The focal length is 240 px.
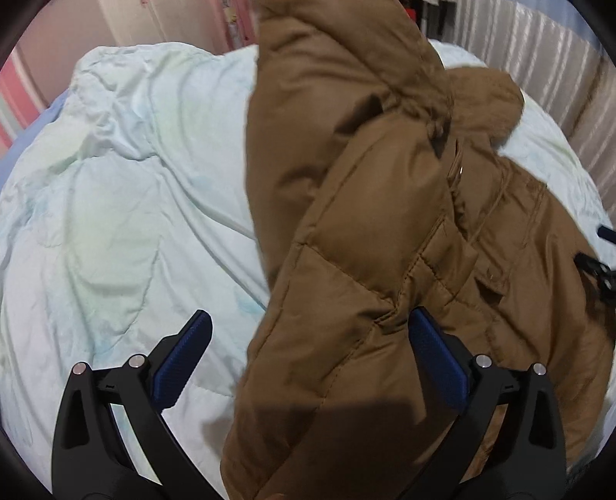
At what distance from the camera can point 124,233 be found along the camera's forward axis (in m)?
0.224

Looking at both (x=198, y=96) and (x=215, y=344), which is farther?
(x=198, y=96)

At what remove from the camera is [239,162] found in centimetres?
28.8

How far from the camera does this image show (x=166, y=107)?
336 mm

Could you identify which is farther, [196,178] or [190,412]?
[196,178]

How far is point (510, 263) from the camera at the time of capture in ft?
0.530

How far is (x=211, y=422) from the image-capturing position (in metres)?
0.163

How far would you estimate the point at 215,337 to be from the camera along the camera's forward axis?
0.192 meters

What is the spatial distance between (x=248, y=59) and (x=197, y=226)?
1.619 ft

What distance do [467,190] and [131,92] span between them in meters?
0.631

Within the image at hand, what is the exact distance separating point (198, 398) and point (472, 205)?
0.326 meters

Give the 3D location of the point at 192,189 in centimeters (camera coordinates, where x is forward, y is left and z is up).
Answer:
(27.1, 14.5, 8.1)

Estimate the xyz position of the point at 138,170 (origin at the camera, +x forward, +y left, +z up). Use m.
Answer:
(0.269, 0.247, 0.120)

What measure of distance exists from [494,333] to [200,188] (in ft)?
1.163

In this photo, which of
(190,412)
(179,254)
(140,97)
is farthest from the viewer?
(140,97)

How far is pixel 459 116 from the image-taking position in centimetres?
24.9

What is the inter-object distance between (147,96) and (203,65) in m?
0.194

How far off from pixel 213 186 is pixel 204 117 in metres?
0.178

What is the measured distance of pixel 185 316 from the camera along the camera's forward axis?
197 mm

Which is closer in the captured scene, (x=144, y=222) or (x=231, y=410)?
(x=231, y=410)

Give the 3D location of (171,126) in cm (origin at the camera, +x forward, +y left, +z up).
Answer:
(32.2, 23.4, 21.9)

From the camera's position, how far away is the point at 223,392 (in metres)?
0.176

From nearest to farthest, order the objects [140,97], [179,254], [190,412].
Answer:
[190,412]
[179,254]
[140,97]
